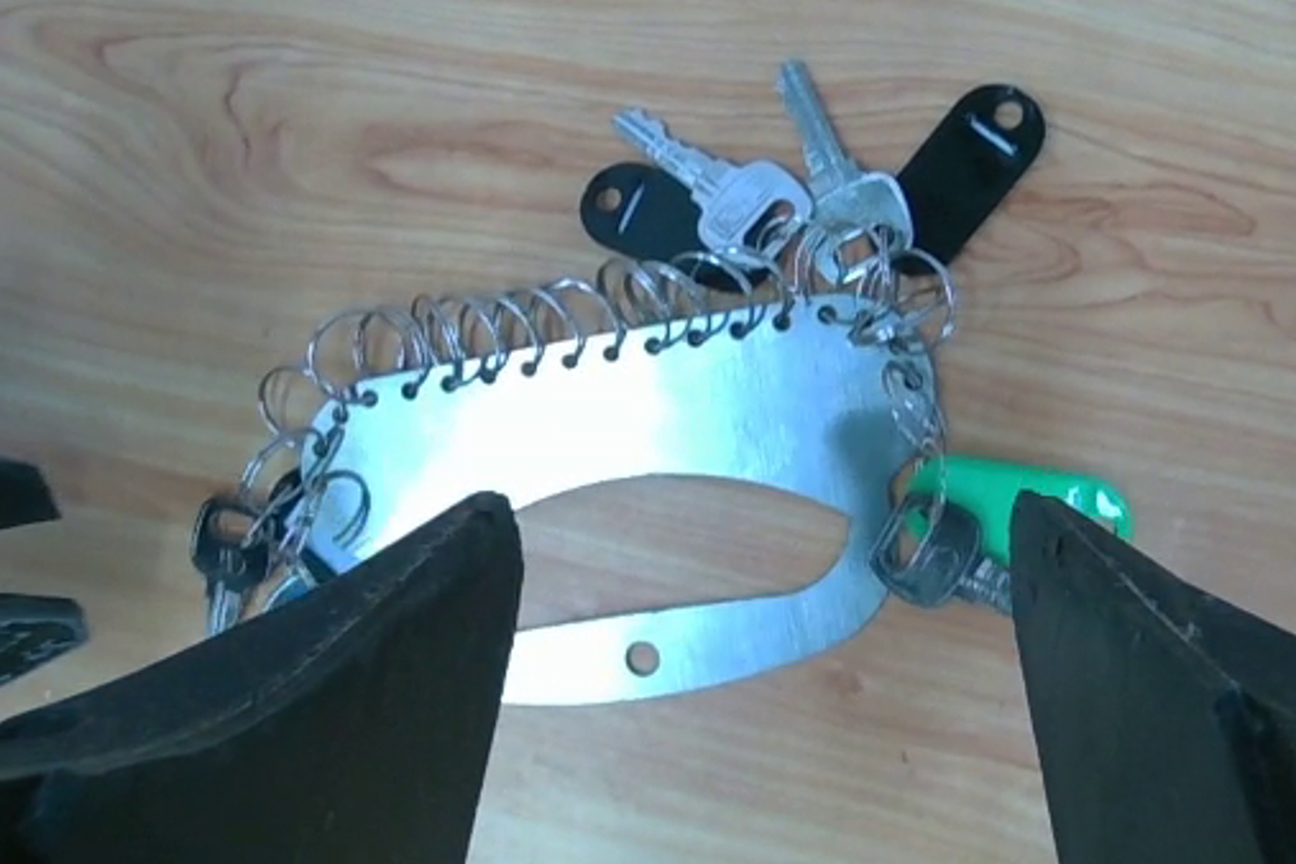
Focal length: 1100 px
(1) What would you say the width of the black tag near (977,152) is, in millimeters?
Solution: Around 21 millimeters.
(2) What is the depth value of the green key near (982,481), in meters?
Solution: Around 0.240 meters.
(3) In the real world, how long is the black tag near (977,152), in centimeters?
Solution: Around 3.9 centimeters.
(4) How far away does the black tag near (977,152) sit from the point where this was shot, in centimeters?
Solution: Around 24.4 centimeters.
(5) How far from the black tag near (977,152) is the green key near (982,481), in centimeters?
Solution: Around 7.3 centimeters.
